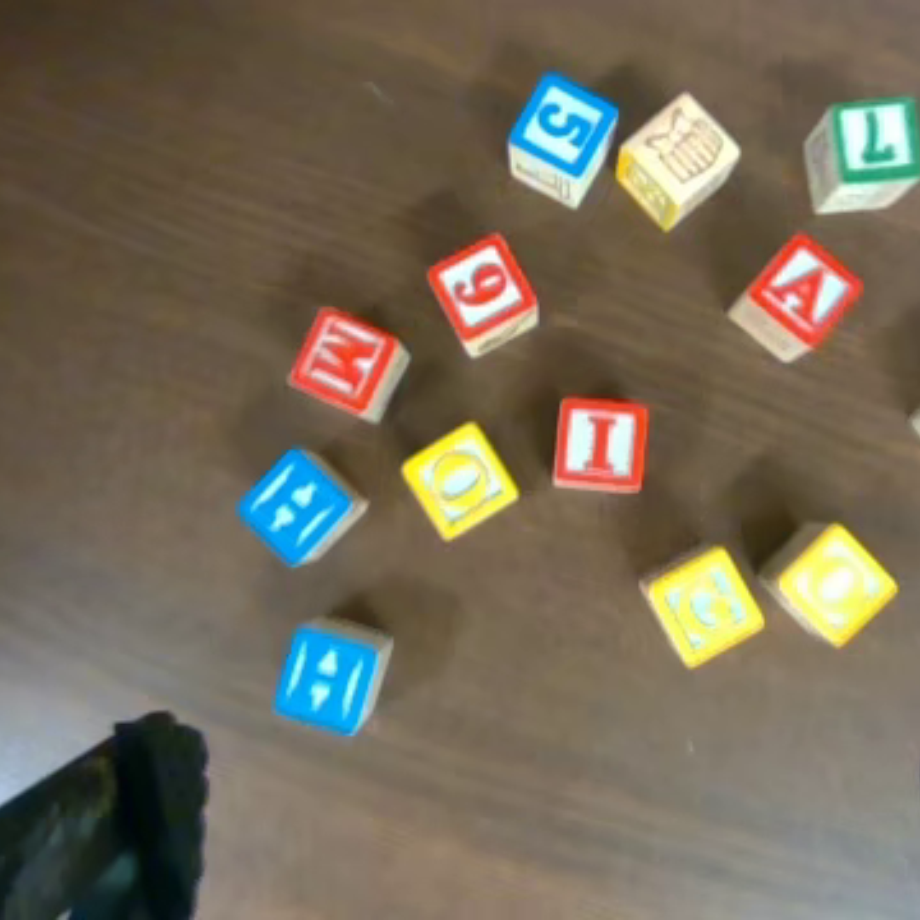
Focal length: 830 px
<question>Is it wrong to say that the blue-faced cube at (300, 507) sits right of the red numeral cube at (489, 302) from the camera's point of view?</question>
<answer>yes</answer>
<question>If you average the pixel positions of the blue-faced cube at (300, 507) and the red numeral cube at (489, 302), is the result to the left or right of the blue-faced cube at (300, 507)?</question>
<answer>right</answer>
